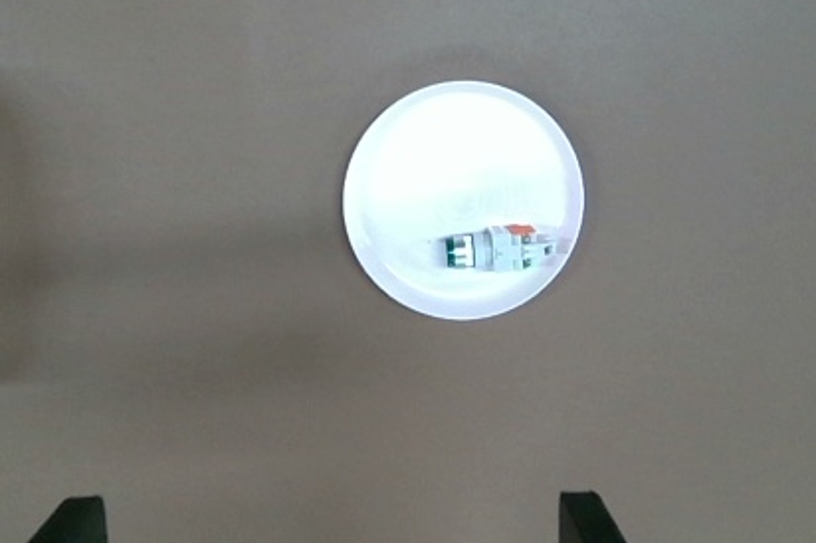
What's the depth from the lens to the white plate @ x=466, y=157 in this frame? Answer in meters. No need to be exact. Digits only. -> 0.60
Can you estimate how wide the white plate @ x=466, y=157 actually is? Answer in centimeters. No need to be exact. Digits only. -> 19
